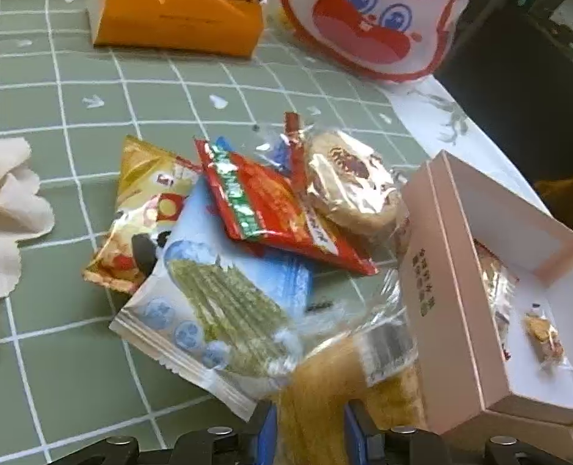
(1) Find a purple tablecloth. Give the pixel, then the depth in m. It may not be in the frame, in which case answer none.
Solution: none
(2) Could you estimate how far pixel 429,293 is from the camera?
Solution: 0.268 metres.
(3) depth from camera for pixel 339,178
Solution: 0.294 metres.
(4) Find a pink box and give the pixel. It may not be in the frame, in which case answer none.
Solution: 435,288
